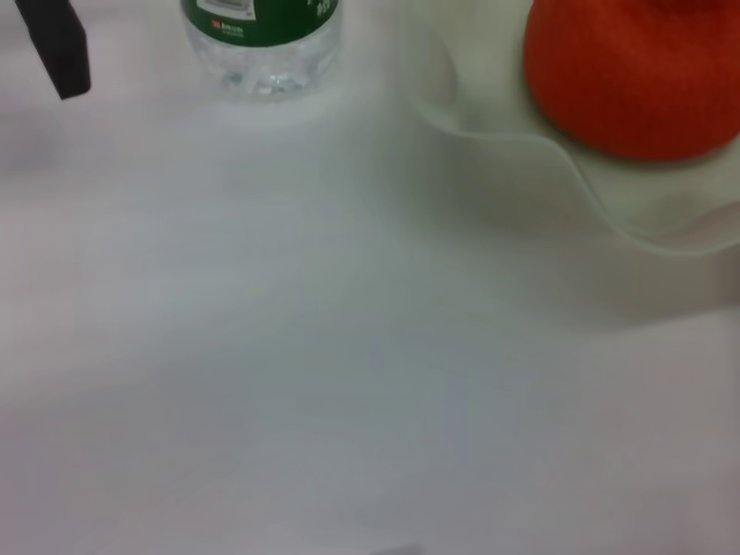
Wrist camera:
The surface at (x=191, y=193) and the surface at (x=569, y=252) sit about 135 millimetres from each other.
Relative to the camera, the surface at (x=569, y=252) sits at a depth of 245 millimetres.
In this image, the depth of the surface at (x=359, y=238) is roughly 244 millimetres.
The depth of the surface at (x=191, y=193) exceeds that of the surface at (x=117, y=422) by 42 millimetres.
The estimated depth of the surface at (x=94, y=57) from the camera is 281 millimetres.
